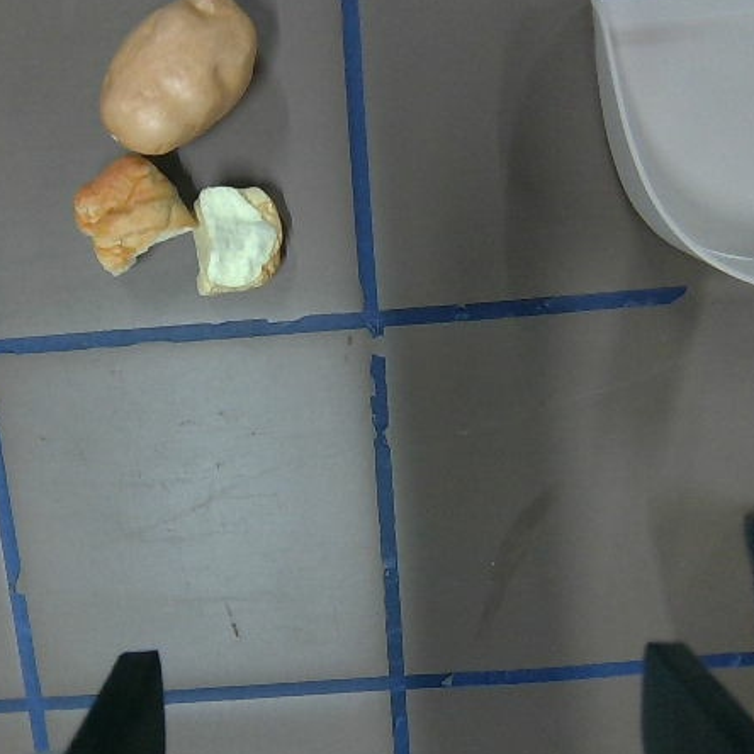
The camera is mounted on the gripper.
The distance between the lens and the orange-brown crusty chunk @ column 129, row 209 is 0.417 m.
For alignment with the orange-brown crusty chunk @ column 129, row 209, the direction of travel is left.
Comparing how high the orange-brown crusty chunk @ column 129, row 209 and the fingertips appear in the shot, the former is higher.
